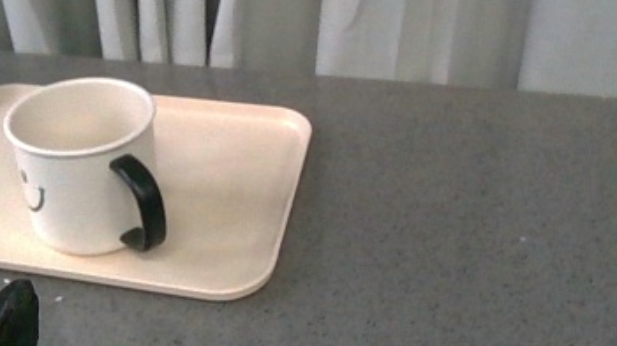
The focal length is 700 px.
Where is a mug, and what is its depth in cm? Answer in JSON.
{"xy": [80, 165], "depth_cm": 42.1}
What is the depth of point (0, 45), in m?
0.779
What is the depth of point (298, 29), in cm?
69.1
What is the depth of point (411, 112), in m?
0.642
